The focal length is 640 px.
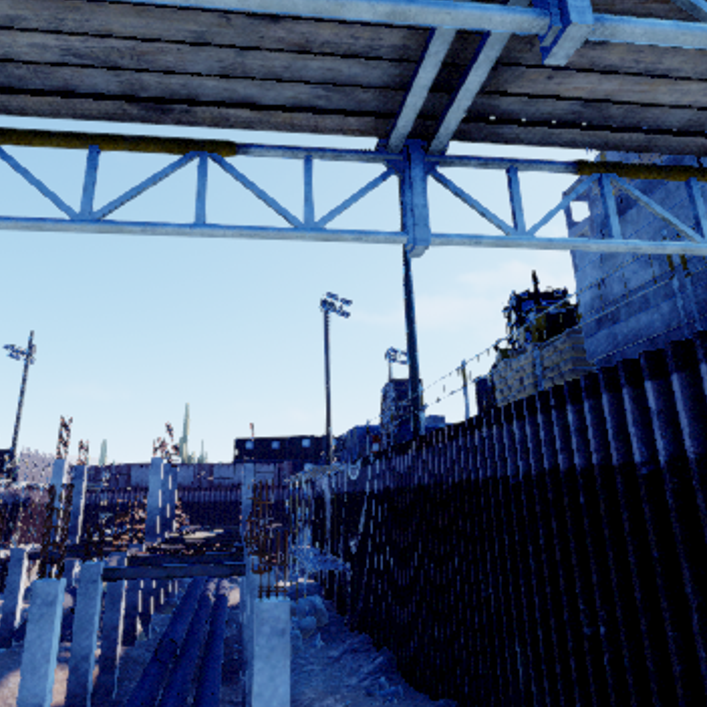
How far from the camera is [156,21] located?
2144 millimetres

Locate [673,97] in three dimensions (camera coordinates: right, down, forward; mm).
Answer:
(1423, -1151, 2754)

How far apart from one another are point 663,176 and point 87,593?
70.0ft

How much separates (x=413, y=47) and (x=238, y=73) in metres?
0.71

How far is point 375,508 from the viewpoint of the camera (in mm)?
24016

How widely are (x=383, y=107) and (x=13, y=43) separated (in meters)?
1.51

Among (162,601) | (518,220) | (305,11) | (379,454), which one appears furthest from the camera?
(162,601)

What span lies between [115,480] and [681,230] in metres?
68.6

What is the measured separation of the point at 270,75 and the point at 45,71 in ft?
2.98

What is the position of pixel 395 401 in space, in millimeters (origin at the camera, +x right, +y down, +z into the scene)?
(1555, 1568, 24993)

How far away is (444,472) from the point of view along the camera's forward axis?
16021 mm

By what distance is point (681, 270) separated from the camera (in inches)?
328

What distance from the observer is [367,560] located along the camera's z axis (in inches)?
992

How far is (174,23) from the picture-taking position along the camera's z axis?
2.16 meters

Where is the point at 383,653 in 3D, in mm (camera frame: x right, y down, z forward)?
(872, 8853, 21606)

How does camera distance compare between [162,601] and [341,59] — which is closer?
[341,59]

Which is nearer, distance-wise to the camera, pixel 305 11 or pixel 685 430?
pixel 305 11

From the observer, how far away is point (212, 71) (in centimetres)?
244

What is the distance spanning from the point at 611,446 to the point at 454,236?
6.79 meters

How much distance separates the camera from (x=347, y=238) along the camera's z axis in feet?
9.46

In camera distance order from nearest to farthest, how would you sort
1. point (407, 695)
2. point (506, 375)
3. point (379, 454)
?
point (506, 375), point (407, 695), point (379, 454)

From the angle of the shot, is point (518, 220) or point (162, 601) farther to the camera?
point (162, 601)

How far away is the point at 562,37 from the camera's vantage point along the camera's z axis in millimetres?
1516
